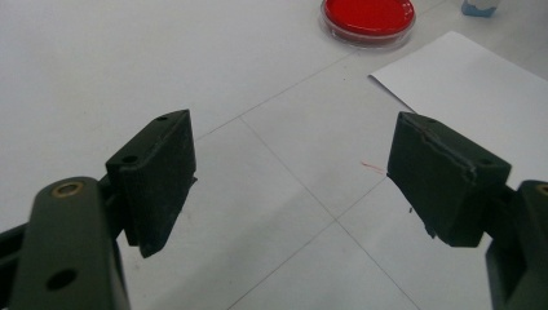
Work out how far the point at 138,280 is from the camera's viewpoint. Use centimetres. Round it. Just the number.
13
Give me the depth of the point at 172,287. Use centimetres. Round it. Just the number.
13
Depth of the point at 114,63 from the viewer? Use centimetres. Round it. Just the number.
22
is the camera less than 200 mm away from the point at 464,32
no
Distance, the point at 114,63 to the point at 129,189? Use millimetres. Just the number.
192
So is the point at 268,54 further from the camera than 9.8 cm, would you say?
yes
